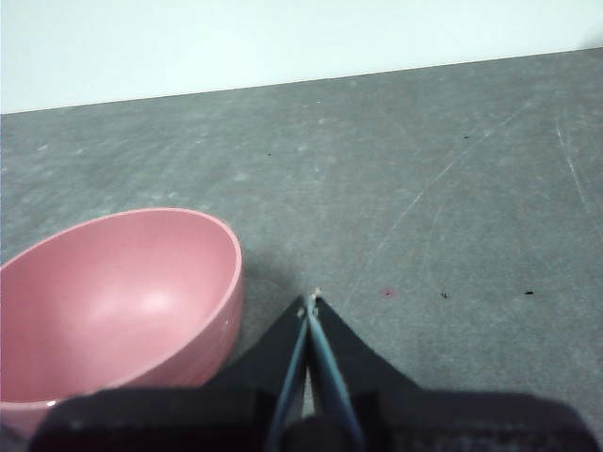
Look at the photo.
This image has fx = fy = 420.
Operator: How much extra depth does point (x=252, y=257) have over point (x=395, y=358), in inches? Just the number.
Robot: 4
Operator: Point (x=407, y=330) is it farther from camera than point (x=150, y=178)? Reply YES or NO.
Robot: NO.
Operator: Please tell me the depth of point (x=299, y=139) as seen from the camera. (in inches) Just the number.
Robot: 21
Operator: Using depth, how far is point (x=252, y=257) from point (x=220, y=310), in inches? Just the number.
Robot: 6
